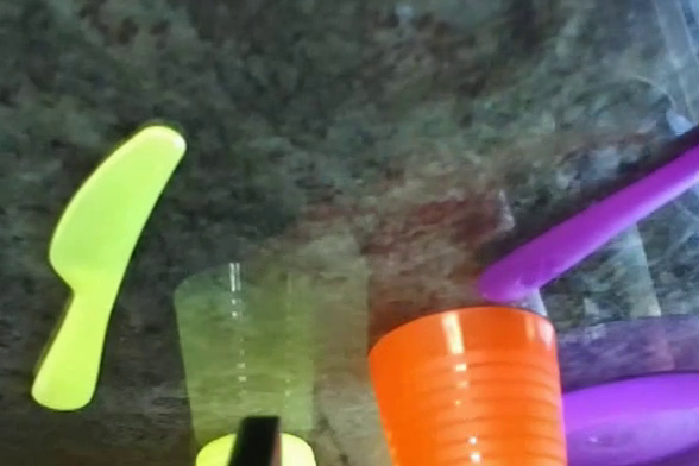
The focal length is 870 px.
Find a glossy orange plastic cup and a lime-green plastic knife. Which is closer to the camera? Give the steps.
Glossy orange plastic cup: at (466, 364), depth ≈ 31.8 cm
Lime-green plastic knife: at (112, 203), depth ≈ 24.0 cm
Depths: 24.0 < 31.8
Closer to the camera: lime-green plastic knife
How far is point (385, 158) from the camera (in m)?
0.24
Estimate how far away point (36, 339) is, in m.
0.31
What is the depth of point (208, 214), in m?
0.25
